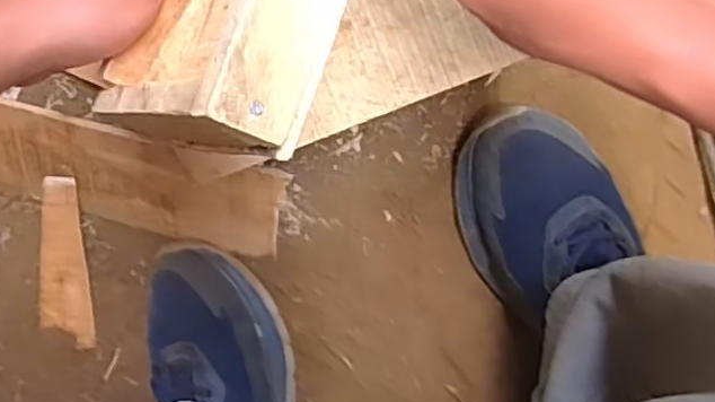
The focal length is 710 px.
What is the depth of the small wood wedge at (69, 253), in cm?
58.4
